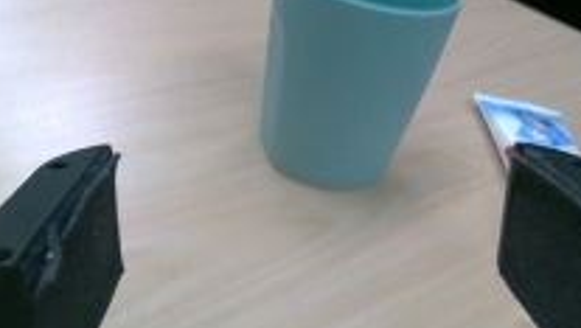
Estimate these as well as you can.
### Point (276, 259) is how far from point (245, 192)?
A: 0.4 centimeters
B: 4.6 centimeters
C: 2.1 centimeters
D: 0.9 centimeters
B: 4.6 centimeters

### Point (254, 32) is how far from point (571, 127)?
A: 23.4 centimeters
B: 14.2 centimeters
A: 23.4 centimeters

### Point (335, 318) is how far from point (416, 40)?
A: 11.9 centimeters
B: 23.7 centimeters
A: 11.9 centimeters

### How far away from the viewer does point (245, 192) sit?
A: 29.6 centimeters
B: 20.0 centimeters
A: 29.6 centimeters

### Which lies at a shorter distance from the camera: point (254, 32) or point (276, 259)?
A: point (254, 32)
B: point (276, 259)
B: point (276, 259)

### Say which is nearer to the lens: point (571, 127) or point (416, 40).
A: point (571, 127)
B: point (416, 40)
B: point (416, 40)

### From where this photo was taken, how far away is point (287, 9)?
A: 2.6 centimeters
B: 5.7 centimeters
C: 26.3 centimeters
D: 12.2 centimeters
C: 26.3 centimeters

